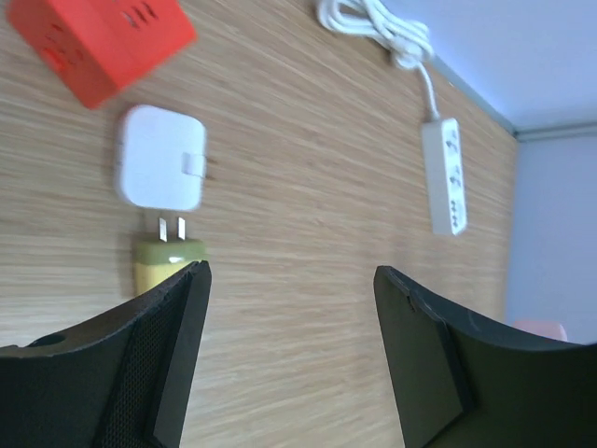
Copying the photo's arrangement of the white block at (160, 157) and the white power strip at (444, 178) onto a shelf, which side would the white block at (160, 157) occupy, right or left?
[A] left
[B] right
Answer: A
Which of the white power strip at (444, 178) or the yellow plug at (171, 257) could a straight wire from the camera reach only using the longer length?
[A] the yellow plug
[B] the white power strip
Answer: B
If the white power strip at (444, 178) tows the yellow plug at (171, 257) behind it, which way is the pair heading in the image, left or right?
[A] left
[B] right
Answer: B
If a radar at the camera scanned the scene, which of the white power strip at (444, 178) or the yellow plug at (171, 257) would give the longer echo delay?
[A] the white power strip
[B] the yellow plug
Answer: A
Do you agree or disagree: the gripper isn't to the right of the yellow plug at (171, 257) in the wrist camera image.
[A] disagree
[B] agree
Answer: A
